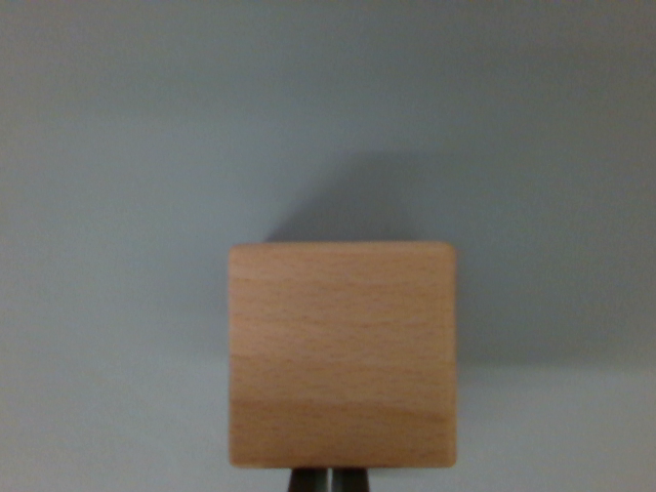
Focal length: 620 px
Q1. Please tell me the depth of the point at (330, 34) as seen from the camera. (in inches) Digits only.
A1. 6.1

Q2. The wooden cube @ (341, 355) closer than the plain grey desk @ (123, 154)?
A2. Yes.

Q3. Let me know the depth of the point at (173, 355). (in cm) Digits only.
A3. 16.0

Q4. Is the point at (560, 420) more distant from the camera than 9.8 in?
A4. No.

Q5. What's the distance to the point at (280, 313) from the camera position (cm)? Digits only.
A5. 11.6

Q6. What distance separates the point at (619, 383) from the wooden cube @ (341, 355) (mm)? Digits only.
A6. 84

